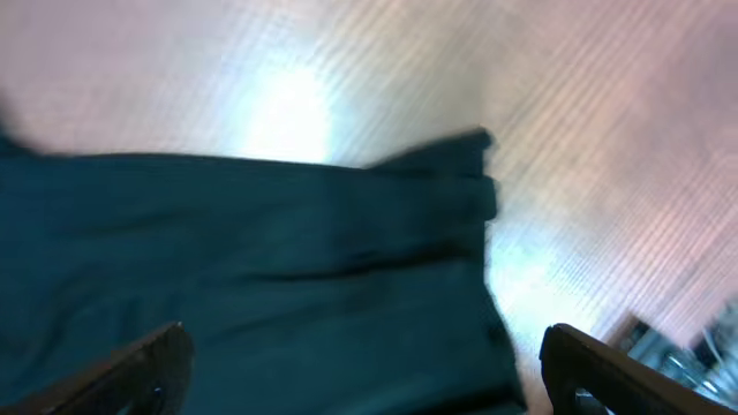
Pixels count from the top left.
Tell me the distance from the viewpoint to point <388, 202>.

31.1 cm

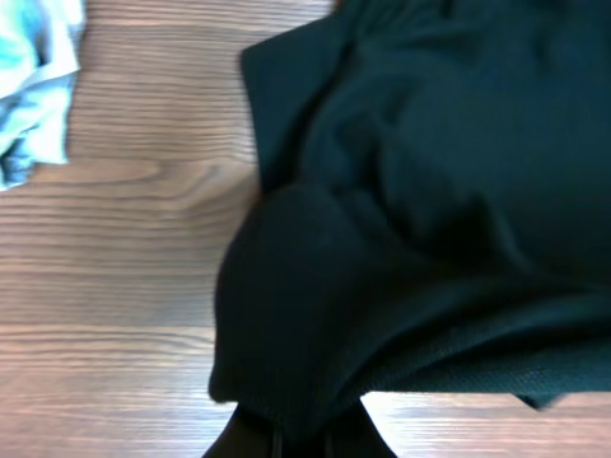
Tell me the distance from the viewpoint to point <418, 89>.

28.8 cm

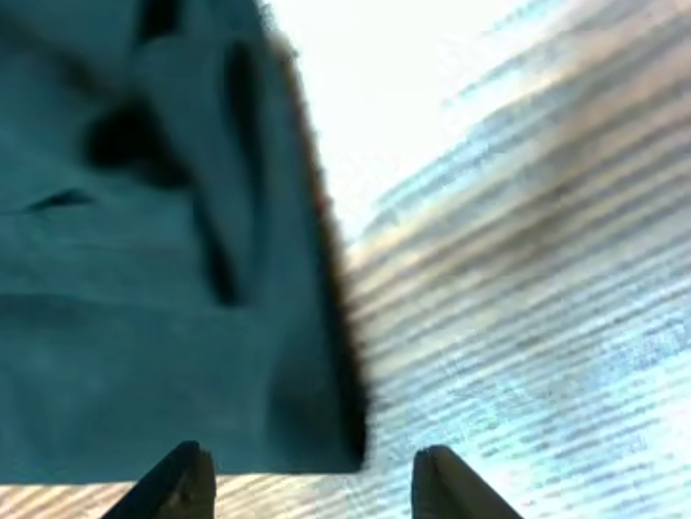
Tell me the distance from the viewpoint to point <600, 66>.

10.9 cm

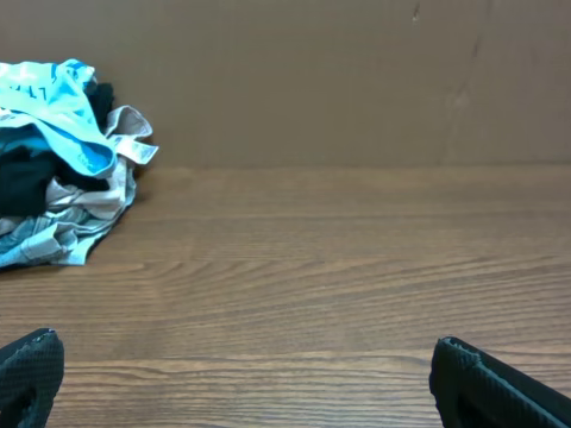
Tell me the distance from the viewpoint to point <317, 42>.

52.9 cm

